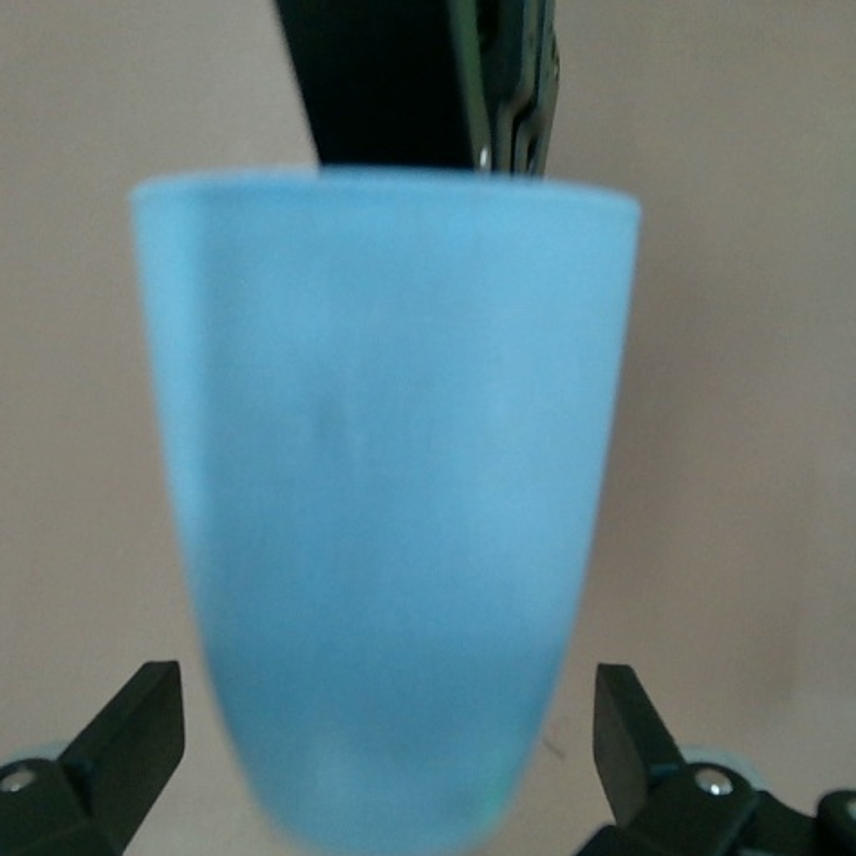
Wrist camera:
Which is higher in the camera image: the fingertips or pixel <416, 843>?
the fingertips
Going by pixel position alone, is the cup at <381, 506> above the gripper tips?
yes
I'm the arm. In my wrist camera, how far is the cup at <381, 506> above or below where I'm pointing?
up: 5.4cm
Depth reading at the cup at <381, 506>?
12.2cm
